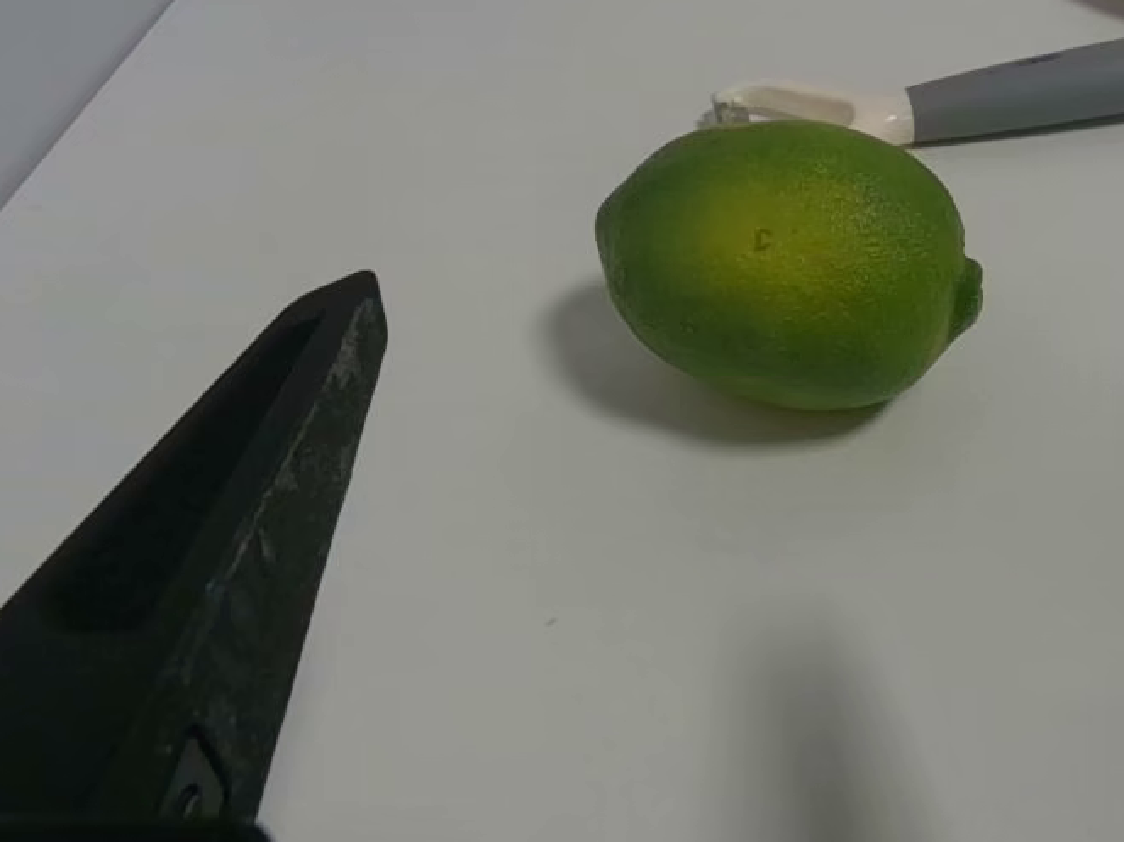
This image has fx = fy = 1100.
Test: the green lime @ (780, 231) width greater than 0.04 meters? yes
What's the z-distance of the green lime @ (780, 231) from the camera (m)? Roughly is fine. 0.22 meters
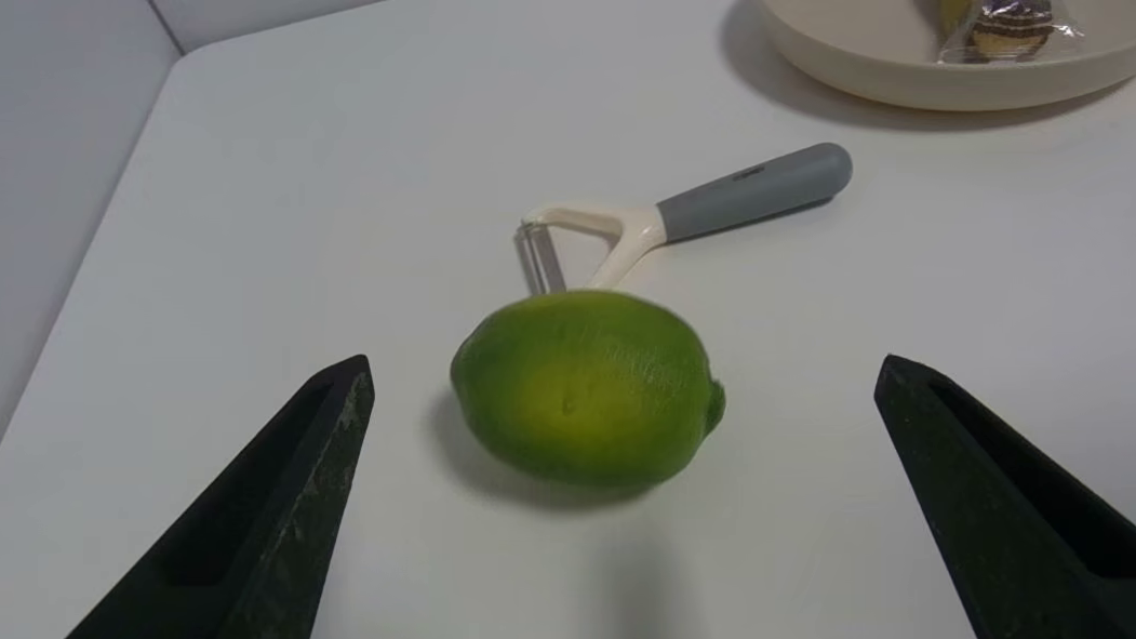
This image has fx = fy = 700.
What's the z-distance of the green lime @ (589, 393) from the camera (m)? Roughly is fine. 0.19 meters
